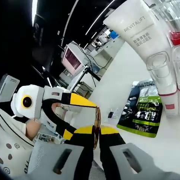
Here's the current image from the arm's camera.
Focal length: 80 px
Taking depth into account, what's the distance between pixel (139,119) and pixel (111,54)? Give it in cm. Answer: Estimated: 299.8 centimetres.
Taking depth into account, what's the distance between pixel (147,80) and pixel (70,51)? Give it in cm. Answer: Estimated: 56.7 centimetres.
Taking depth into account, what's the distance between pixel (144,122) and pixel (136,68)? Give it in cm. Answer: Estimated: 23.5 centimetres.
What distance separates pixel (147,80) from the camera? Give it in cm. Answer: Looks like 19.4 centimetres.
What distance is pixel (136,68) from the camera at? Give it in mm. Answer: I'd estimate 282 millimetres.
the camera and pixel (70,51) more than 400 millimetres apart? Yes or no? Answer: Yes.
